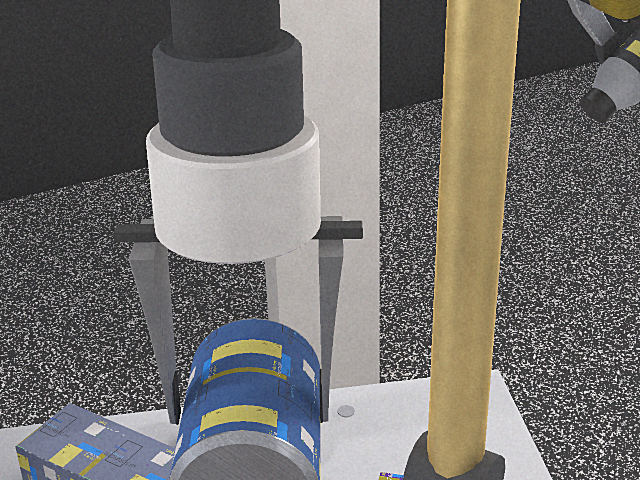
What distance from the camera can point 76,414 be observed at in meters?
1.02

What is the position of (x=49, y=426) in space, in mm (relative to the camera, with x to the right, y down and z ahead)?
(-255, 176, 1004)

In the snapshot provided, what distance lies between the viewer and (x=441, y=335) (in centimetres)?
70.4

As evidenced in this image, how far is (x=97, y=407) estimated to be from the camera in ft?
7.76

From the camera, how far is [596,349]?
250.0cm

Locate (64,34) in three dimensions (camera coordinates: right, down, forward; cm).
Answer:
(-74.1, -59.6, 308.2)

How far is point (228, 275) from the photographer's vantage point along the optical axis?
282.6 centimetres

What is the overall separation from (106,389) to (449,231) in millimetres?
1879

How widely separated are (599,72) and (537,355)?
1.62 meters

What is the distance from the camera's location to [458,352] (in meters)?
0.70

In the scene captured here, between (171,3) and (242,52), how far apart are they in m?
0.04

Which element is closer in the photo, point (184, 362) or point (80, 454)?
point (80, 454)

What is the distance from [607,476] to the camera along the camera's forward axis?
2.13 metres

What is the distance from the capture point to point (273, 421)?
51.4 cm

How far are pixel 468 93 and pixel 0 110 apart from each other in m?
2.70

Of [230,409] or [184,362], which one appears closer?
[230,409]

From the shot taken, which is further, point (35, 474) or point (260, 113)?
point (35, 474)
